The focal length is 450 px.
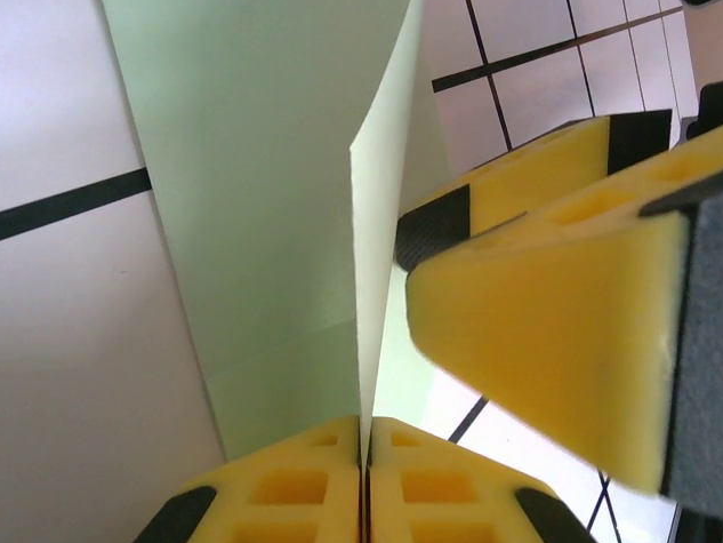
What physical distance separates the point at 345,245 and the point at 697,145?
73 mm

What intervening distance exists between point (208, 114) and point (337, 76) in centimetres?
4.0

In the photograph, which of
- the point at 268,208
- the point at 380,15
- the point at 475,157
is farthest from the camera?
the point at 475,157

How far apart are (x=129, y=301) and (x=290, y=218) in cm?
3.9

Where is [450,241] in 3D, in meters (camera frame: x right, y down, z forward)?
(0.024, -0.008, 0.122)

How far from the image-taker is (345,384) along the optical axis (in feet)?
0.36

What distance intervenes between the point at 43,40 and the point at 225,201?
0.04 metres

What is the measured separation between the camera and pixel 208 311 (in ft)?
0.29

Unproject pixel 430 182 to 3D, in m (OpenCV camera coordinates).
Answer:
(0.021, -0.027, 0.140)

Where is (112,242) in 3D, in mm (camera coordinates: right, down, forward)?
(-43, -5, 78)

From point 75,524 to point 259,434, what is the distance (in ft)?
0.11

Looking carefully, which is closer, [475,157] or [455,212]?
[455,212]

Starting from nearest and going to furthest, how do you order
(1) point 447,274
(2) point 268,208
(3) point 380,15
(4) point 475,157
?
1. (1) point 447,274
2. (2) point 268,208
3. (3) point 380,15
4. (4) point 475,157

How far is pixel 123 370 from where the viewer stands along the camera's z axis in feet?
0.25

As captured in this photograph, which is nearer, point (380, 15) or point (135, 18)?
point (135, 18)

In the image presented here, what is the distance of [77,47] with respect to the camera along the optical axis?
76 millimetres

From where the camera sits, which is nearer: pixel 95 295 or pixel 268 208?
pixel 95 295

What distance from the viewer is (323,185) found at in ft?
0.36

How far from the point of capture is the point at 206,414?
8.7 cm

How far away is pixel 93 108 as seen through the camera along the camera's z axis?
0.252 feet

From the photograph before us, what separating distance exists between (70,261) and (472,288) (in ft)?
0.21

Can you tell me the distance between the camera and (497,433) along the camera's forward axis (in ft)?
0.51

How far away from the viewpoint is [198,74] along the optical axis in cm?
9.0
